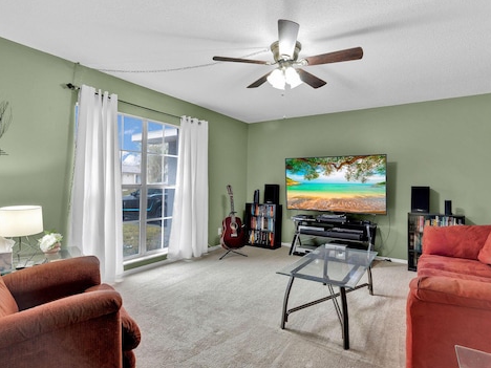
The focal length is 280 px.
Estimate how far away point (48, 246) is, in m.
2.37
